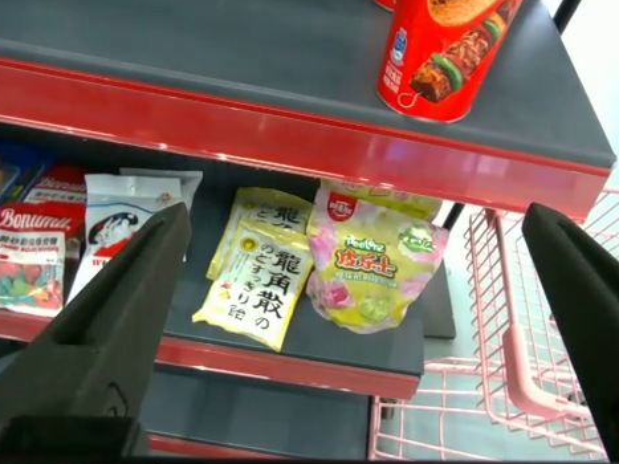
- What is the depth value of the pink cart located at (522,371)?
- The pink cart located at (522,371) sits about 40.2 centimetres away.
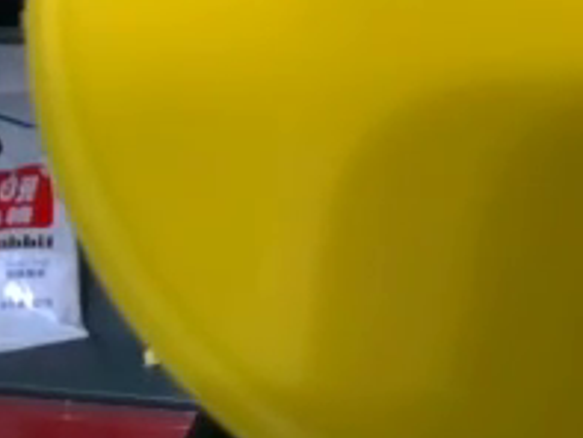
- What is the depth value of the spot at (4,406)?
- The spot at (4,406) sits about 64.2 centimetres away.
